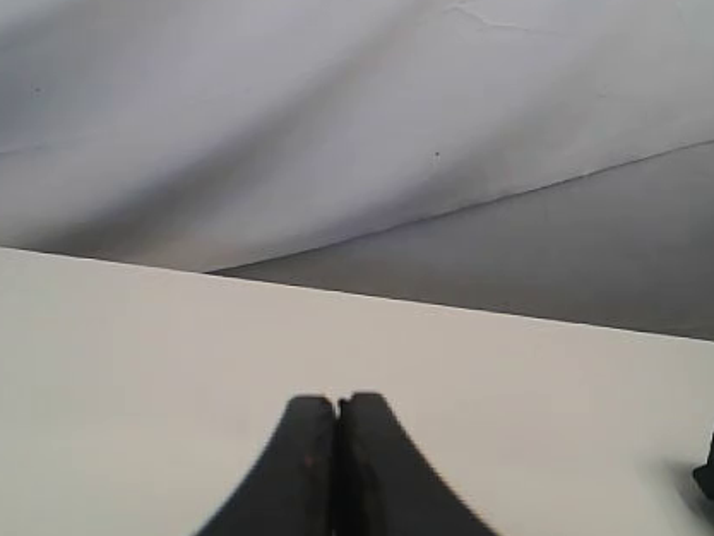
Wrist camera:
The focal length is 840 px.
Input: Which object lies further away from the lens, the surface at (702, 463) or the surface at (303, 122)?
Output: the surface at (303, 122)
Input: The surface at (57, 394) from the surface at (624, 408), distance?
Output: 15.4 inches
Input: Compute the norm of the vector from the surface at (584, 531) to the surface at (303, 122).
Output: 21.9 inches
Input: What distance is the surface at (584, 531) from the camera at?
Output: 18.9 inches
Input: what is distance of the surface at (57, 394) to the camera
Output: 20.2 inches
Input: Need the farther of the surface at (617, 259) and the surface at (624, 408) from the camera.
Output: the surface at (617, 259)
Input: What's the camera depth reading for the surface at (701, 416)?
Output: 24.6 inches
